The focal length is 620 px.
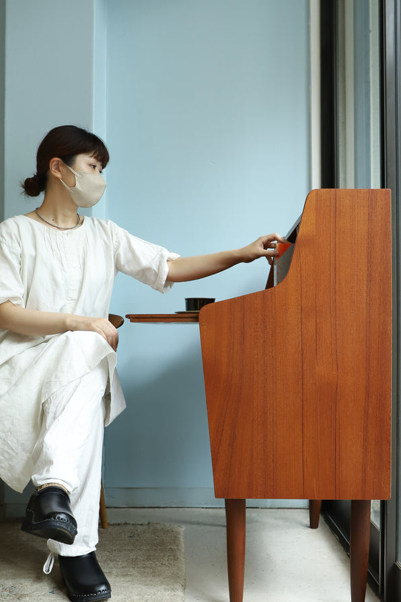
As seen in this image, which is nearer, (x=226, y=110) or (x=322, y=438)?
(x=322, y=438)

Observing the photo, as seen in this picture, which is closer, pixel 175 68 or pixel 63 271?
pixel 63 271

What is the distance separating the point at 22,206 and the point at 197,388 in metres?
0.93

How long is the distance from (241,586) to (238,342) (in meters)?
0.56

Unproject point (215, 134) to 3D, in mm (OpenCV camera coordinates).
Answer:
(55, -629, 2369)

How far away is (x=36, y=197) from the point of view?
2122 millimetres

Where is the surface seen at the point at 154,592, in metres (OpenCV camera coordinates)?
(-0.11, 0.71, 1.47)

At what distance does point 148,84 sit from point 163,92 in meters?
0.07

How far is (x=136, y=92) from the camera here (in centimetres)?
238

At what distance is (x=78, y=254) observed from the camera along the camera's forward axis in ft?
5.97

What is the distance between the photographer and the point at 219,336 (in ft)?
4.53

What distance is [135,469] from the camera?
7.59 feet

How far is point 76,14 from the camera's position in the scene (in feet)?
7.17

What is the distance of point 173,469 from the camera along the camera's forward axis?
7.59 feet

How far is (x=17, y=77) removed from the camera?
218 cm

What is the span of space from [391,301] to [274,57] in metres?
1.39

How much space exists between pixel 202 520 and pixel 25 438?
87cm

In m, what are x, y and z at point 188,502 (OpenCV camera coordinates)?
(-0.05, 0.76, 2.30)

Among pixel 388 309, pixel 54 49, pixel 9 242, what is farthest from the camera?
pixel 54 49

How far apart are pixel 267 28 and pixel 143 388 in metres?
1.45

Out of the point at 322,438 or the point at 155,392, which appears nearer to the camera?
the point at 322,438

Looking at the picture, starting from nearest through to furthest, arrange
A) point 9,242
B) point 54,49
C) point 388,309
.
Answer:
1. point 388,309
2. point 9,242
3. point 54,49

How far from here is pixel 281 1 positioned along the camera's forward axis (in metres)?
2.40
